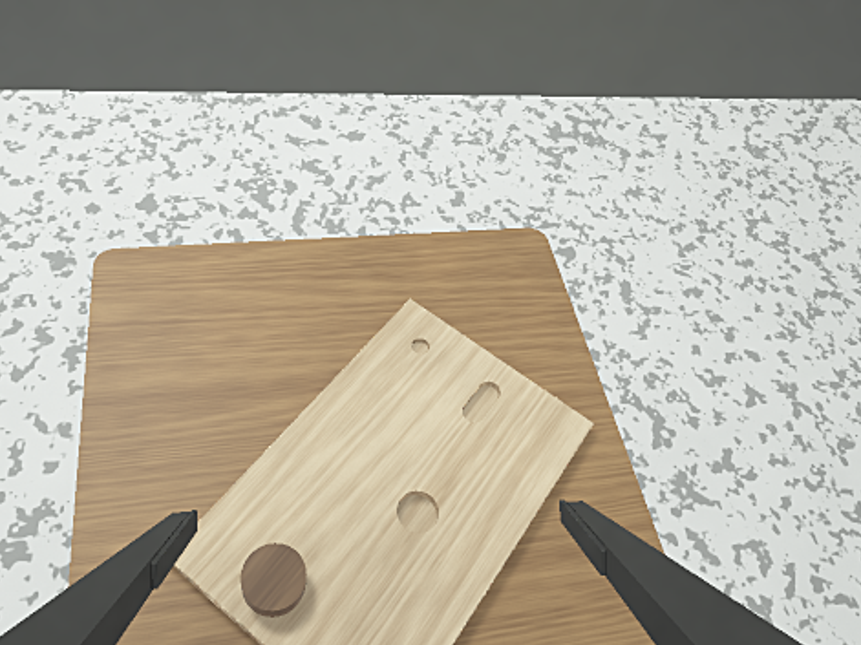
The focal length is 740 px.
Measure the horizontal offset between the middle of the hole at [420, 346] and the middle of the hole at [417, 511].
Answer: 10.3 centimeters
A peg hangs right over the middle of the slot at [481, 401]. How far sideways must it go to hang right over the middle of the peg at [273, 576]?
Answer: 15.3 centimeters
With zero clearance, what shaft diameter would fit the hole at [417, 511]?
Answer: 2.3 centimeters
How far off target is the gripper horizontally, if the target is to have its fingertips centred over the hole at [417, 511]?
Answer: 9.2 centimeters
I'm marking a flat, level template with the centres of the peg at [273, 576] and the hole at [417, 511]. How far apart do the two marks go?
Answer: 8.1 centimeters
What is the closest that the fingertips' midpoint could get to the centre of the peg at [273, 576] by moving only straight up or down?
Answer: 5.0 centimeters
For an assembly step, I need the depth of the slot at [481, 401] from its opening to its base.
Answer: 0.5 centimeters
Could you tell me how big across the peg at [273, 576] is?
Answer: 3.1 centimeters
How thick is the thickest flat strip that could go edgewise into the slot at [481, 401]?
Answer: 1.3 centimeters
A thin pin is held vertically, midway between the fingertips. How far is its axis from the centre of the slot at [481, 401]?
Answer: 17.0 centimeters
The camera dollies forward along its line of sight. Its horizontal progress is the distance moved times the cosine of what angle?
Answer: 55 degrees
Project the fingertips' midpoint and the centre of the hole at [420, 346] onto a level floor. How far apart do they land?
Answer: 19.0 centimeters
